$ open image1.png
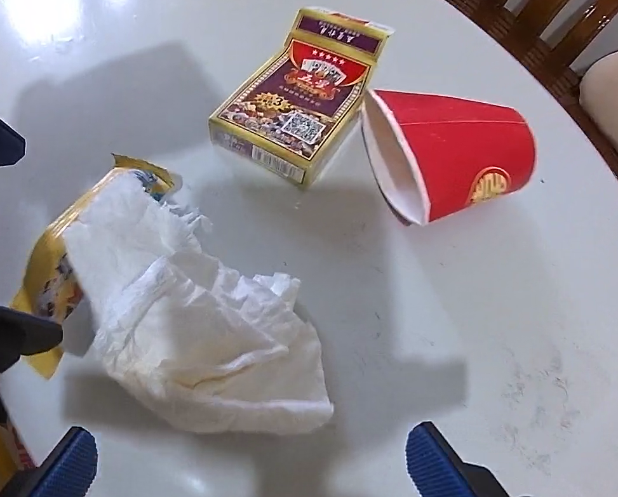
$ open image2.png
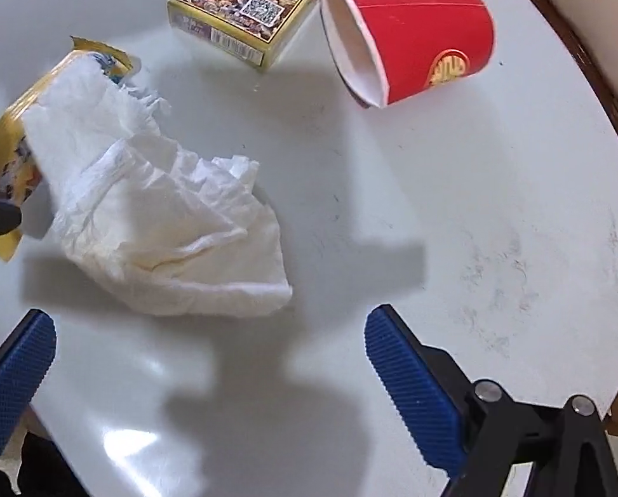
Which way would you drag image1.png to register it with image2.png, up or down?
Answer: up
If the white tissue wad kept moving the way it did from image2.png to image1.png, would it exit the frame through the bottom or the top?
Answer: the bottom
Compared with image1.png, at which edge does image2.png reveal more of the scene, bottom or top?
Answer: bottom
